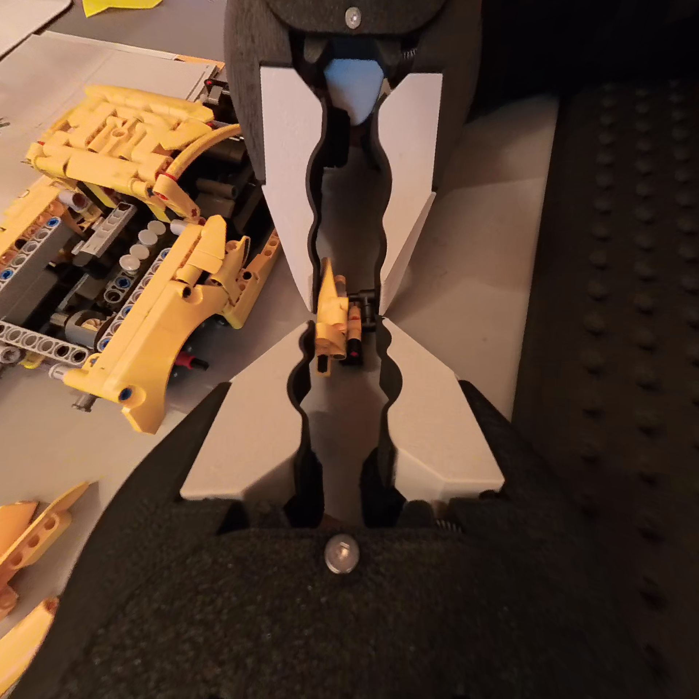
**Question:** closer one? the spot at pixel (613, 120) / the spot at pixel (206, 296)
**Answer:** spot at pixel (206, 296)

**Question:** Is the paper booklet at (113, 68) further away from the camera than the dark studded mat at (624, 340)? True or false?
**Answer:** true

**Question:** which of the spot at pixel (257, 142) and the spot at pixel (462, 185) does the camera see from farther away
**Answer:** spot at pixel (462, 185)

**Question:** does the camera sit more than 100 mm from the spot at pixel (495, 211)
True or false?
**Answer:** true

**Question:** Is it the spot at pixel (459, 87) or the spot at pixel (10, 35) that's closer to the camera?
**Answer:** spot at pixel (459, 87)

